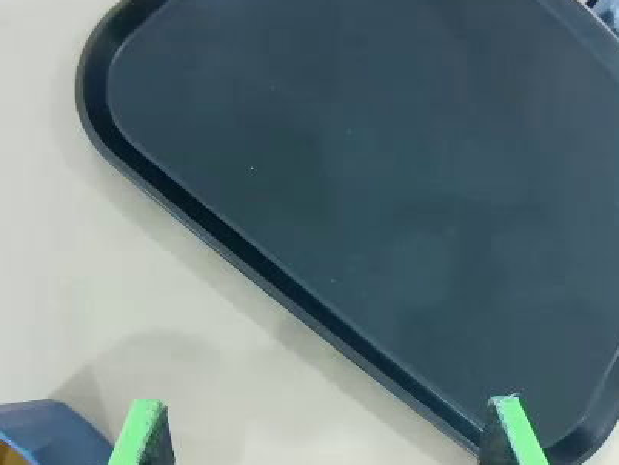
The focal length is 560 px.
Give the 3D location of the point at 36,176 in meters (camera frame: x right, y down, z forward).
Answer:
(-0.134, -0.030, 0.250)

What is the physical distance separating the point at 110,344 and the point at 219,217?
0.08 meters

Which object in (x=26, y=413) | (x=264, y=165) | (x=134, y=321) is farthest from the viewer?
(x=264, y=165)

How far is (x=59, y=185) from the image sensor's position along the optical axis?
0.25 metres

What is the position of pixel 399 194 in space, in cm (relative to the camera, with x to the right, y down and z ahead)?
(4.5, -1.9, 27.7)

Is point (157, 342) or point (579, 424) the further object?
point (579, 424)

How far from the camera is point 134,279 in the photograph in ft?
0.82

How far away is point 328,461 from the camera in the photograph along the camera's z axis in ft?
0.82

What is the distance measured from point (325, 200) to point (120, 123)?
4.23 inches

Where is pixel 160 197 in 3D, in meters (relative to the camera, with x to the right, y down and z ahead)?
(-0.067, -0.016, 0.245)

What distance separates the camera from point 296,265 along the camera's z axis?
262mm

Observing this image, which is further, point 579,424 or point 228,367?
point 579,424

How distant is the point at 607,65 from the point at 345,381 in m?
0.26

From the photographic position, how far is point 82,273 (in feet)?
0.81

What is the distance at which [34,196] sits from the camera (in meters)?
0.25

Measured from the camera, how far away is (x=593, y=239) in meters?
0.29

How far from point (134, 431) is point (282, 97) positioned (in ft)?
0.64

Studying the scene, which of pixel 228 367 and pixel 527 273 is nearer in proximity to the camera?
pixel 228 367

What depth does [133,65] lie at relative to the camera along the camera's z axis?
0.869 ft

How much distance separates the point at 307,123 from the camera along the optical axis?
27.5 cm

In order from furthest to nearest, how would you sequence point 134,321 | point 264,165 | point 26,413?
point 264,165, point 134,321, point 26,413

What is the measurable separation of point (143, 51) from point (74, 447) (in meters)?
0.19

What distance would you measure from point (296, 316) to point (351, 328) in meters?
0.03
